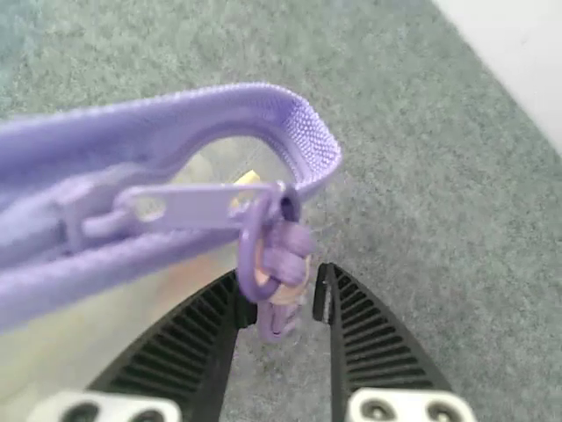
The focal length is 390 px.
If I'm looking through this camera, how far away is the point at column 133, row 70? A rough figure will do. Looks like 311 millimeters.
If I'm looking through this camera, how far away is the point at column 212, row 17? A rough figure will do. Looks like 334 millimeters.
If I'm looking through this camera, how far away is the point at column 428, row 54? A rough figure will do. Looks like 360 millimeters.
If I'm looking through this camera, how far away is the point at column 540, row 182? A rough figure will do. Looks like 346 millimeters.
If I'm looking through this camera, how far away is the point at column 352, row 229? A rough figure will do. Looks like 309 millimeters.
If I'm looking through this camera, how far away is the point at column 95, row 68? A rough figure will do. Looks like 306 millimeters.
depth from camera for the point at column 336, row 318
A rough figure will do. Roughly 105 millimeters from the viewpoint.
